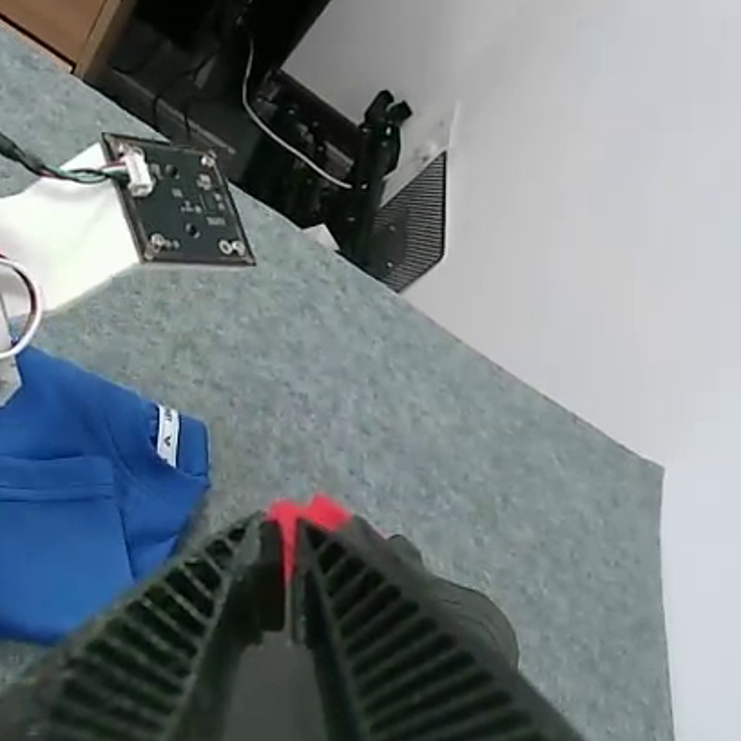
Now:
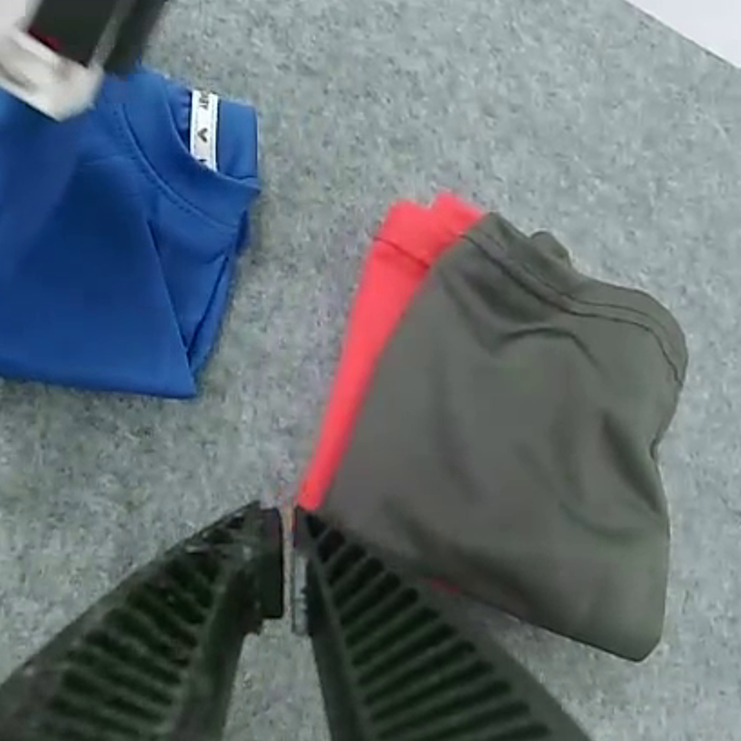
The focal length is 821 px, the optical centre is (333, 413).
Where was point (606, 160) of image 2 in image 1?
[460, 476]
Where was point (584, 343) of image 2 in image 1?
hidden
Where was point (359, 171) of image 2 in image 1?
[252, 470]
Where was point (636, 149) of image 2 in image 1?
[485, 469]
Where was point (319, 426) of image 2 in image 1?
hidden
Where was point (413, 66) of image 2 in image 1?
[305, 389]
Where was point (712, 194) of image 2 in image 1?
[548, 510]
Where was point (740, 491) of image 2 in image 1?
out of view
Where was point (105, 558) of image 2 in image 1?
out of view
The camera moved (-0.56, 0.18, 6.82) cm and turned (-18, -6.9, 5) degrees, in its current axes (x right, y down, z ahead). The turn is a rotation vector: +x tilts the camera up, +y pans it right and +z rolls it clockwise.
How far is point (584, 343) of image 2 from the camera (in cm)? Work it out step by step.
Same point in image 1: hidden, so can't triangulate
Estimated depth ≈ 38.7 cm
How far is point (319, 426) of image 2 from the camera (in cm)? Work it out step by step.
Same point in image 1: hidden, so can't triangulate
Estimated depth ≈ 35.8 cm
